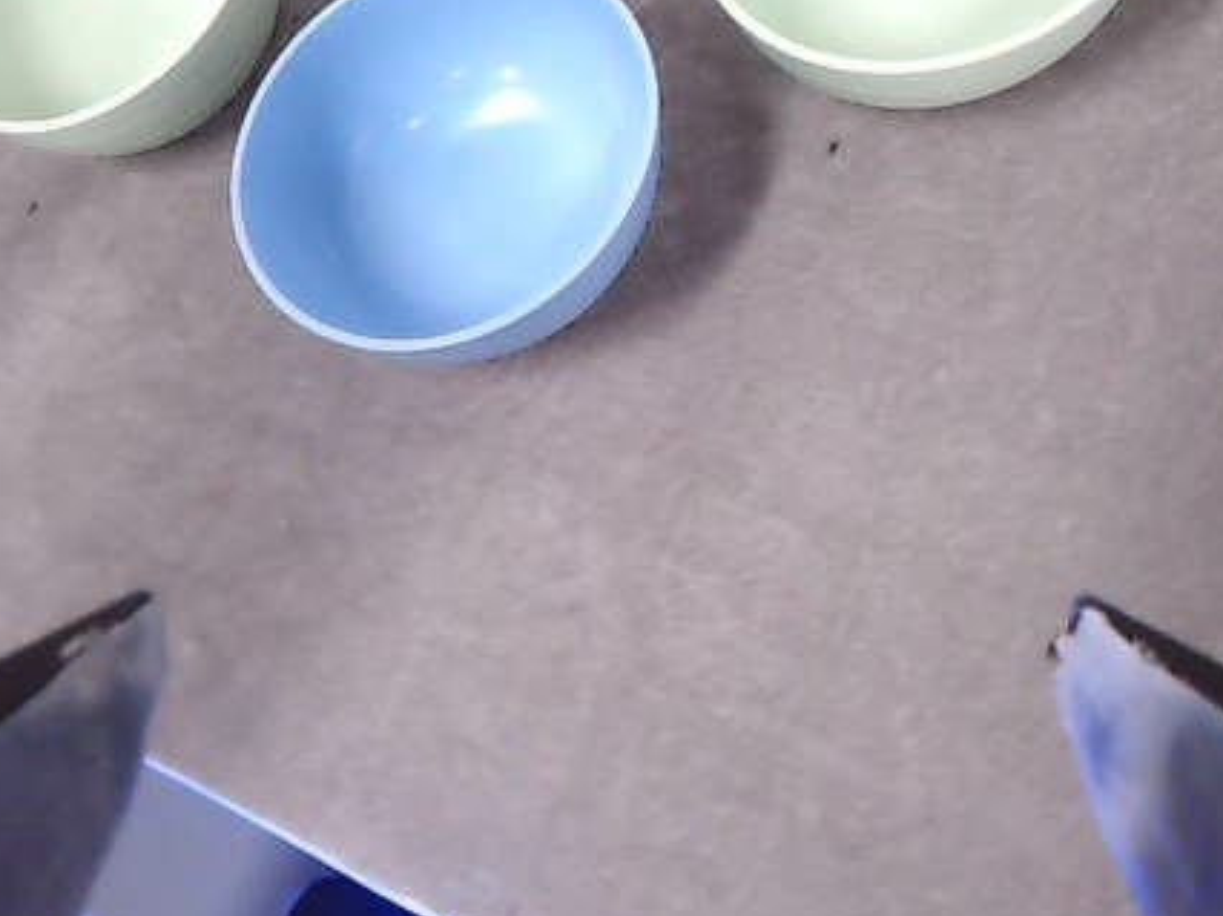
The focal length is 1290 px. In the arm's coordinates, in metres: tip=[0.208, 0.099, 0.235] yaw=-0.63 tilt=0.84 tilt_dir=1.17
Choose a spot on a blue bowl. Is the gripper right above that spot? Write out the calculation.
Blue bowl: pixel (452, 150)
Where the gripper would land: (824, 850)
Error right in the picture ≈ -0.112 m
Error up in the picture ≈ 0.224 m
Picture right, in the arm's axes = (cos(yaw), sin(yaw)) = (cos(-0.63), sin(-0.63)) = (0.808, -0.589)
Picture up, in the arm's axes = (-sin(yaw), cos(yaw)) = (0.589, 0.808)
Move = error right × picture right + error up × picture up = -0.112 × (0.808, -0.589) + 0.224 × (0.589, 0.808) = (0.041, 0.247) m
New position = tip + move = (0.208, 0.099) + (0.041, 0.247) = (0.249, 0.346) m
Distance to move = √(0.041² + 0.247²) = 0.250 m
Lined up (within 0.02 m)? 0.250 ≥ 0.02, so no
